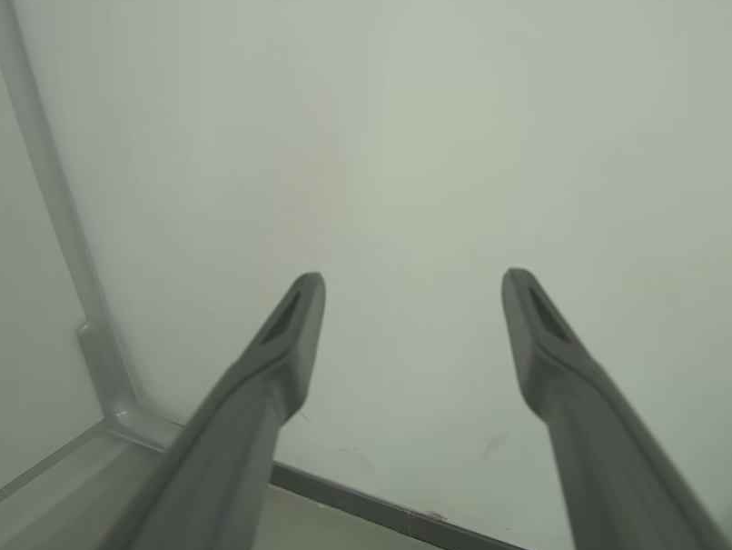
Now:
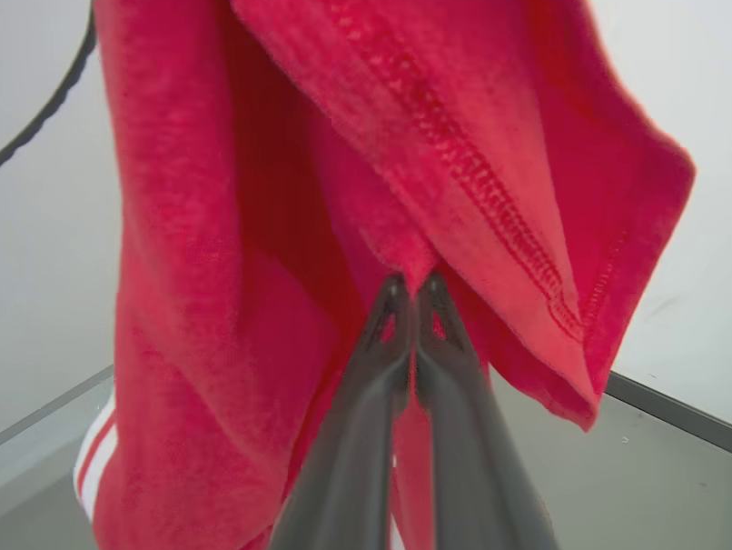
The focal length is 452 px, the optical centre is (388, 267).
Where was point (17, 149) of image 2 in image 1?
out of view
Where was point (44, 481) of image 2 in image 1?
out of view
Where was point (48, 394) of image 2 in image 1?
out of view
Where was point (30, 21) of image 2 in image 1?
out of view
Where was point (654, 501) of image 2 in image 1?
out of view
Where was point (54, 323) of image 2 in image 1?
out of view
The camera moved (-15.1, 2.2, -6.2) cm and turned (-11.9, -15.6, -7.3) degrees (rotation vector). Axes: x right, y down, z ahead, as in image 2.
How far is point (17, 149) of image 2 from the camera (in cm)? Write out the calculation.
Same point in image 1: out of view, so can't triangulate
Depth ≈ 49.7 cm
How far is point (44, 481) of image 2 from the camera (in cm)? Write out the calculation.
Same point in image 1: out of view, so can't triangulate
Depth ≈ 55.3 cm
